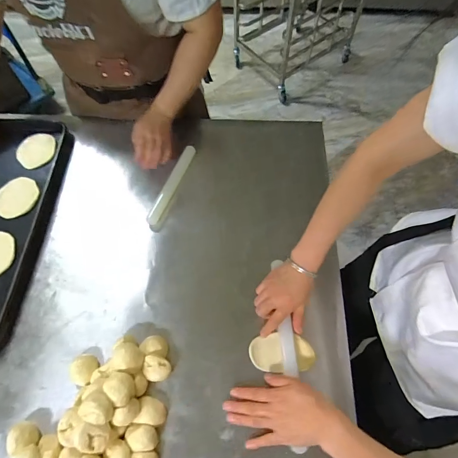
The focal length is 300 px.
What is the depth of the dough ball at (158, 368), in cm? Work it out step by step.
Edges: (142, 369), (171, 369)
Real size ≈ 5.4 cm
Size in the image = 171 − 142 = 29 px
Depth = focal length × real size ÷ size in the image = 300 × 5.4 ÷ 29 = 55.9 cm
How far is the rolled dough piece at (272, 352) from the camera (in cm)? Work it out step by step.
Edges: (248, 353), (315, 353)
Real size ≈ 12.4 cm
Size in the image = 315 − 248 = 67 px
Depth = focal length × real size ÷ size in the image = 300 × 12.4 ÷ 67 = 55.5 cm
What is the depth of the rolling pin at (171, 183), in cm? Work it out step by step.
Edges: (190, 145), (150, 229)
Real size ≈ 22.2 cm
Size in the image = √((190 − 150)² + (229 − 145)²) = 93 px
Depth = focal length × real size ÷ size in the image = 300 × 22.2 ÷ 93 = 71.6 cm
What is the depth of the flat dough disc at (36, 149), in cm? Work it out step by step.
Edges: (15, 151), (55, 151)
Real size ≈ 10.3 cm
Size in the image = 55 − 15 = 40 px
Depth = focal length × real size ÷ size in the image = 300 × 10.3 ÷ 40 = 77.2 cm
